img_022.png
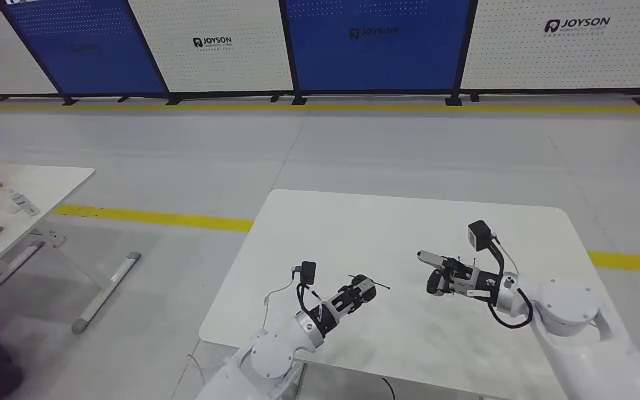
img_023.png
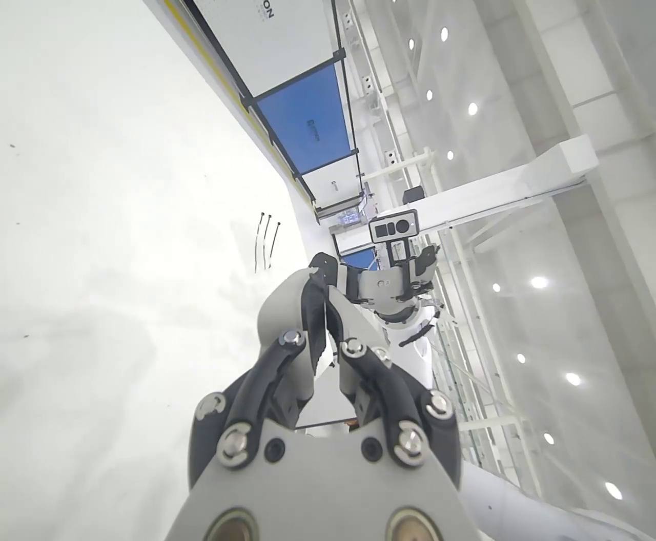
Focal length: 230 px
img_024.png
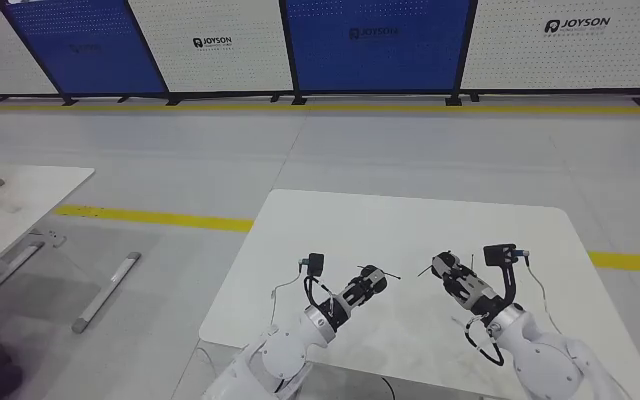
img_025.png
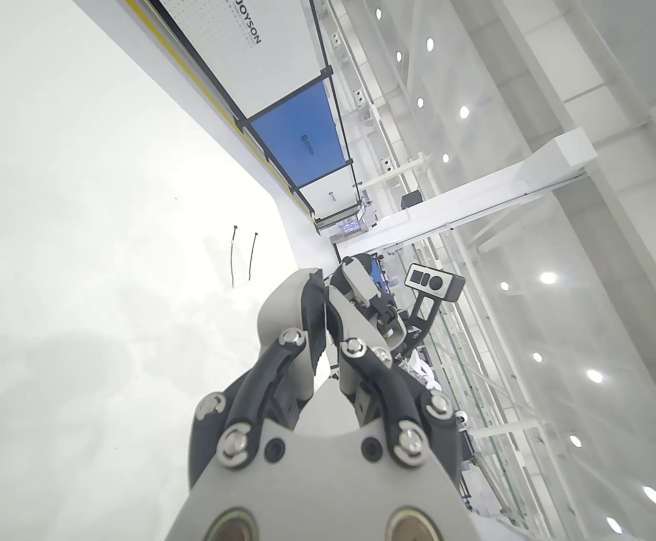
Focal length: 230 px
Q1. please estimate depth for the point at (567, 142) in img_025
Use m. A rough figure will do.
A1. 2.2 meters.

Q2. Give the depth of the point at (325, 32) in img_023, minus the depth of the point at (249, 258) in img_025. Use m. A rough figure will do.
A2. 1.0 meters.

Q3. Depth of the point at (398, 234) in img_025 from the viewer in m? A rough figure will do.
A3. 3.2 meters.

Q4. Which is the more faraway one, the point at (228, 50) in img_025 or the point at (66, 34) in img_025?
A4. The point at (228, 50) in img_025.

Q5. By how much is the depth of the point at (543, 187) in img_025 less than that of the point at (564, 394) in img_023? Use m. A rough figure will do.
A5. 0.7 meters.

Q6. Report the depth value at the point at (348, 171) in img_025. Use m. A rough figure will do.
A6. 2.6 meters.

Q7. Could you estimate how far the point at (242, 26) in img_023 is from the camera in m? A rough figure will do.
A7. 1.4 meters.

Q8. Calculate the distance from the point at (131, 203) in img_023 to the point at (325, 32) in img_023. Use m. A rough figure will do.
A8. 1.9 meters.

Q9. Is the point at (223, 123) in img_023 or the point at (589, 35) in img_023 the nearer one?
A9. The point at (223, 123) in img_023.

